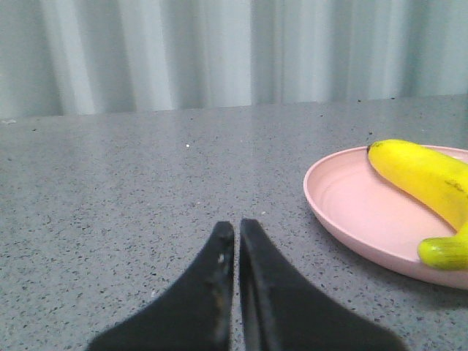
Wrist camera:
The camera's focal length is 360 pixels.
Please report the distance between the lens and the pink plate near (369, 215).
About 30.0 cm.
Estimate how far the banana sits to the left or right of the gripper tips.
15.6 cm to the right, approximately.
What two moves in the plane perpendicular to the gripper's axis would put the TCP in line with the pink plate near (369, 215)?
It's 11.4 cm to the right and 7.5 cm down.
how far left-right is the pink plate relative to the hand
Probably 11.4 cm to the right.
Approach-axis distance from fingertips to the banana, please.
Still 16.1 cm.
